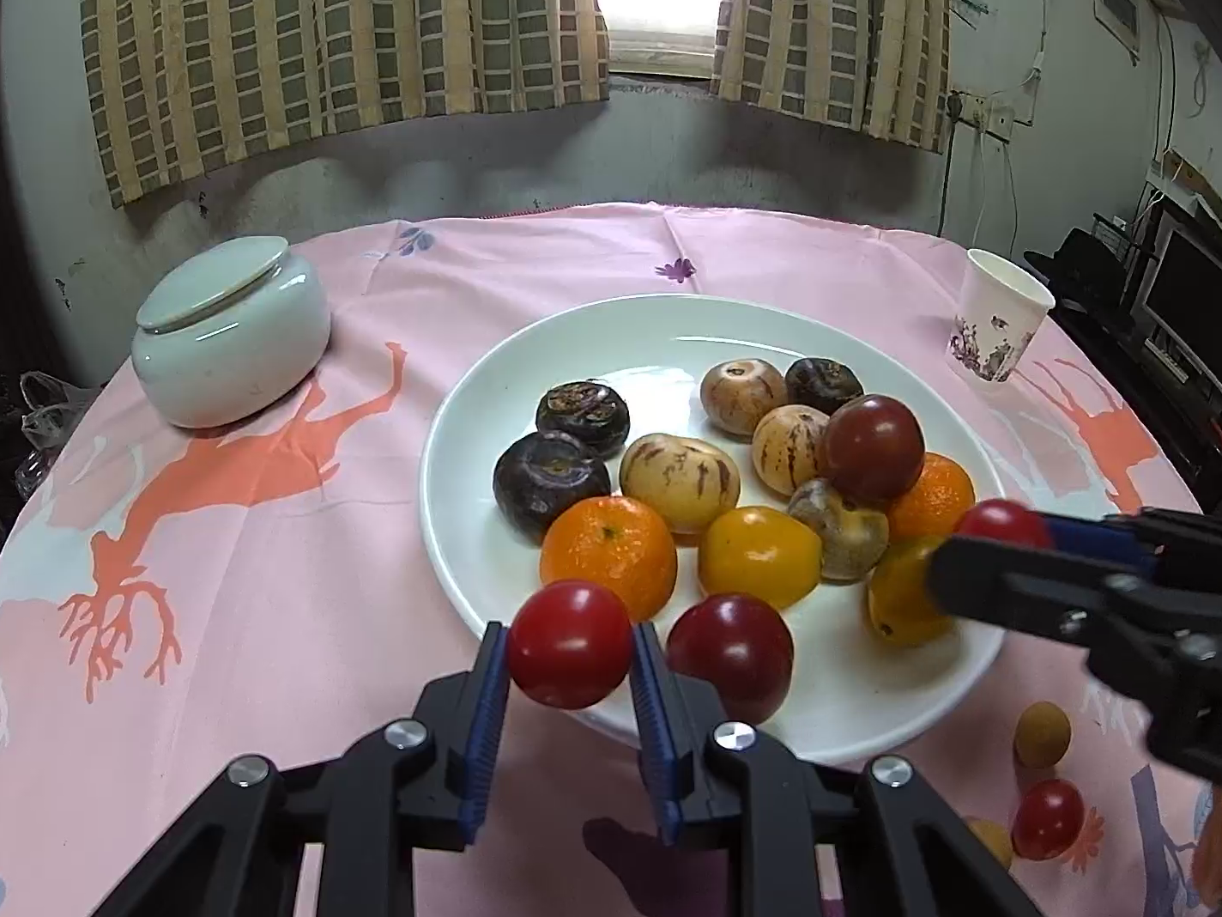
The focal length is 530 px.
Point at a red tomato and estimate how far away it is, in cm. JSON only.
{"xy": [568, 657], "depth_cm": 10.6}
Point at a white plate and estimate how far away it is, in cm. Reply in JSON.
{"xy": [654, 335], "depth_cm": 27.9}
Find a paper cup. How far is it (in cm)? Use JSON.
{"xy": [997, 326], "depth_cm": 24.2}
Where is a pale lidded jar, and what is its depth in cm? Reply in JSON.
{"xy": [233, 343], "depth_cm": 23.8}
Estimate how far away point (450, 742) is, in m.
0.079
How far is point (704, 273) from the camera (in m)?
0.348
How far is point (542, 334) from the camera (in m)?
0.262
